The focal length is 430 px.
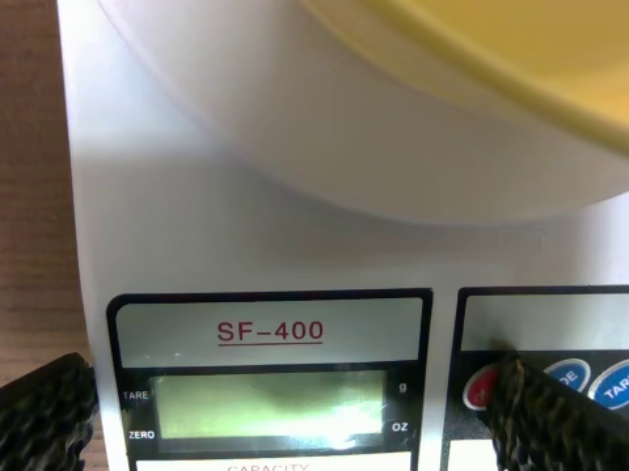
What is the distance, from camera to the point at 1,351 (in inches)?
4.22

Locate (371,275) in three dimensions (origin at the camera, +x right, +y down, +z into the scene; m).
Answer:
(0.012, 0.008, 0.087)

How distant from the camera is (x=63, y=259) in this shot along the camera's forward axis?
10.5 centimetres

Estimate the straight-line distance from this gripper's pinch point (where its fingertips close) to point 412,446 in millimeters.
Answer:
31

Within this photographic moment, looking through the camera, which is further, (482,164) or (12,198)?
(12,198)

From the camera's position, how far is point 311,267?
0.283 ft

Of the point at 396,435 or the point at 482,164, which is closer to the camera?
the point at 482,164

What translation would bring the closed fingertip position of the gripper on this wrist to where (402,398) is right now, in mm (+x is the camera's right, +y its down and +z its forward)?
(24, 3, 1)

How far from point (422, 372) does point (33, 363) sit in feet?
0.32

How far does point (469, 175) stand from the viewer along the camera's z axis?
75 mm

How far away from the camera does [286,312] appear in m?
0.09

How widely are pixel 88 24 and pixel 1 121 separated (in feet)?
0.14

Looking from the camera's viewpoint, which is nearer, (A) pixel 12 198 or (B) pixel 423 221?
(B) pixel 423 221

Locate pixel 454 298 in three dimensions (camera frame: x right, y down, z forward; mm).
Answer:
(29, 13, 90)

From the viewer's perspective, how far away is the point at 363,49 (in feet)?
0.22

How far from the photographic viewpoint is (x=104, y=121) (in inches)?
3.12

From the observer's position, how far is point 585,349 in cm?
9.5

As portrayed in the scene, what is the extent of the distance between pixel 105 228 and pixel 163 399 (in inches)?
1.55

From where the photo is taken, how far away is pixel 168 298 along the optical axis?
86 millimetres

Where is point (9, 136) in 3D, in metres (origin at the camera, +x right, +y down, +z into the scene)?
(-0.074, -0.024, 0.100)

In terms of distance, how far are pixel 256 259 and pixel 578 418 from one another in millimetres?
64

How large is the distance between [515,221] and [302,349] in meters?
0.05

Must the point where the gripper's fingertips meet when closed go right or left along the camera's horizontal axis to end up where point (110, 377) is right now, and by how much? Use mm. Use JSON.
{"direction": "left", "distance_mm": 40}

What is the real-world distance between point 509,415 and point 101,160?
102 millimetres
